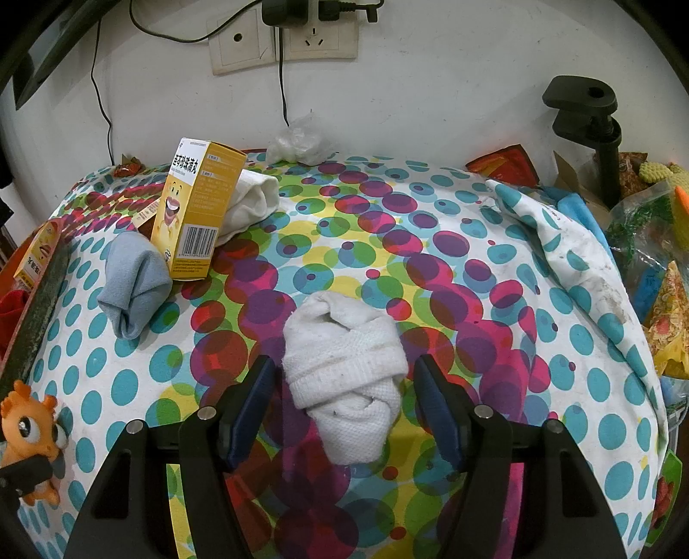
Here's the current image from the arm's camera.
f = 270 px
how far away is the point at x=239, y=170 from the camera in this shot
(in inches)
Approximately 5.5 inches.
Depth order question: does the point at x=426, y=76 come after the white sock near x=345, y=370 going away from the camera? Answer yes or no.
Yes.
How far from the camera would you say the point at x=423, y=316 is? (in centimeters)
Approximately 14.2 centimeters.
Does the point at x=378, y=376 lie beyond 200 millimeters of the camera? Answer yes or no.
No.
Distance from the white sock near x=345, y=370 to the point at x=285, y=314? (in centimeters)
Approximately 6.6 centimeters.
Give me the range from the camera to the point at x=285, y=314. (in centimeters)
Approximately 14.5 centimeters.
